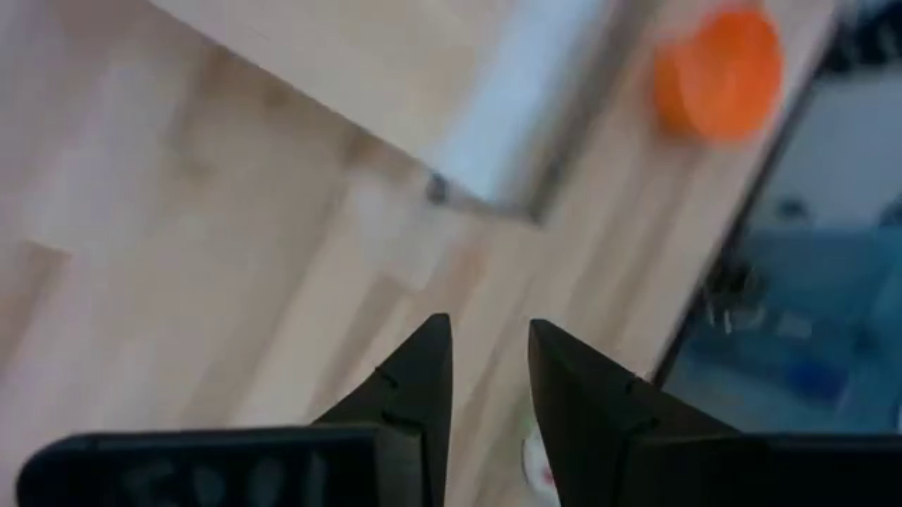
the wooden board seen at (264, 255) offset from the gripper tips along pointing direction	24.2 cm
the wooden board seen at (264, 255) lateral offset from the jaws	Left 16.2 cm
